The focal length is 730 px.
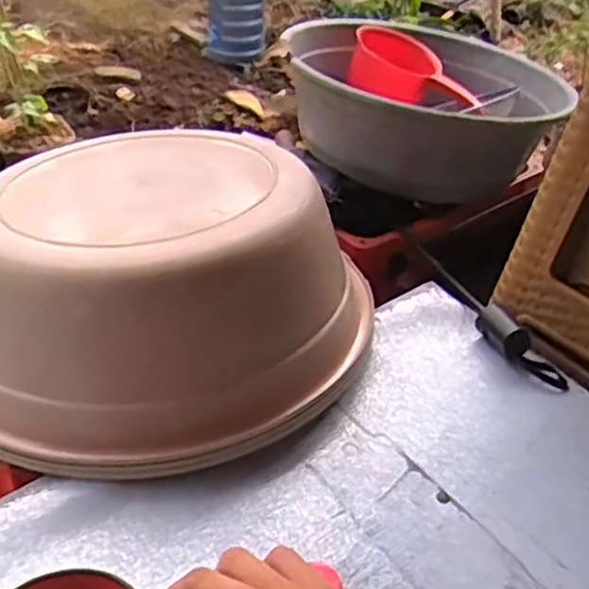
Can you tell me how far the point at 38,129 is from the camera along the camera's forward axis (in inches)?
86.63

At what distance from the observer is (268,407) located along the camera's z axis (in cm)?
62.6

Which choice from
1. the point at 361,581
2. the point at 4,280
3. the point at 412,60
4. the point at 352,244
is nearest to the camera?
the point at 361,581

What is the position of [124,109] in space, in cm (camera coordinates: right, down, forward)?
(-62.4, -68.0, 268.7)

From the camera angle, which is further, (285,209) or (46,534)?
(285,209)

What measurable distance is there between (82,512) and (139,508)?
0.139 ft

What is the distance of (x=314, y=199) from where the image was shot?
65.7 centimetres

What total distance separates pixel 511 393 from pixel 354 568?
0.799 ft

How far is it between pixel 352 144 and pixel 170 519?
0.551 m

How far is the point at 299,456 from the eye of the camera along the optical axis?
0.619 metres

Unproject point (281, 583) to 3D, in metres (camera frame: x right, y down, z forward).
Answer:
(-0.007, 0.144, 0.364)

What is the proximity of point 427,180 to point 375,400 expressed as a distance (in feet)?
1.278

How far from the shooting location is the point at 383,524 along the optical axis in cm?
57.3

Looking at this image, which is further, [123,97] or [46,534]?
[123,97]

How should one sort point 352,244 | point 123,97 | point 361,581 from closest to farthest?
point 361,581 → point 352,244 → point 123,97

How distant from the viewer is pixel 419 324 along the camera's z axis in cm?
75.0

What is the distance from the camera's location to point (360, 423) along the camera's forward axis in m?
0.650

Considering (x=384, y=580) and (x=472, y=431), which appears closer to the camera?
(x=384, y=580)

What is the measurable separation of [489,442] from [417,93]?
557mm

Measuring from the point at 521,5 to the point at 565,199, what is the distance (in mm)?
2154

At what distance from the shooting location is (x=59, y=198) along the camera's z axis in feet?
2.123

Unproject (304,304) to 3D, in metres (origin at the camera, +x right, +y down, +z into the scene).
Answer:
(0.009, 0.009, 0.641)

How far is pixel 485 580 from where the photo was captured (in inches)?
21.40
